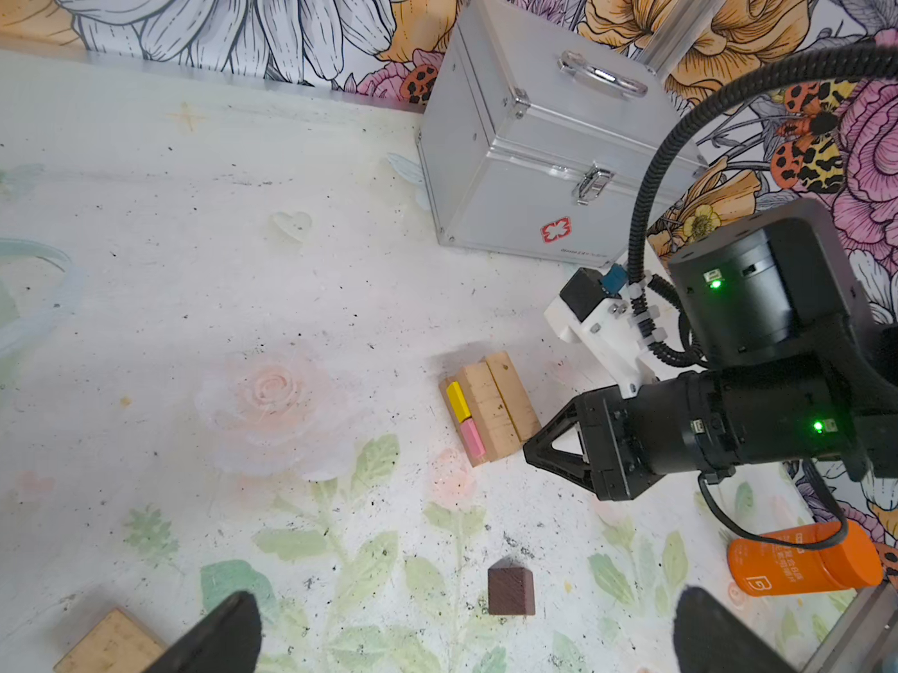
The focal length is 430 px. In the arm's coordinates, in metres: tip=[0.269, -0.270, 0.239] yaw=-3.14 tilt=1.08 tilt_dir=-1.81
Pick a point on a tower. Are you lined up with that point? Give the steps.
Tower: pixel (491, 406)
Going straight down, the gripper lands at: (314, 648)
Error right in the picture: about 0.101 m
Error up in the picture: about 0.155 m
Picture right, in the arm's axes = (cos(yaw), sin(yaw)) = (cos(-3.14), sin(-3.14)) = (-1.000, -0.002)
Picture up, in the arm's axes = (-sin(yaw), cos(yaw)) = (0.002, -1.000)
Move = error right * picture right + error up * picture up = 0.101 * (-1.000, -0.002) + 0.155 * (0.002, -1.000) = (-0.101, -0.155) m
New position = tip + move = (0.269, -0.270) + (-0.101, -0.155) = (0.168, -0.425) m
Length of the move = sqrt((-0.101)^2 + (-0.155)^2) = 0.185 m
Lined up (within 0.02 m)? 0.185 >= 0.02, so no
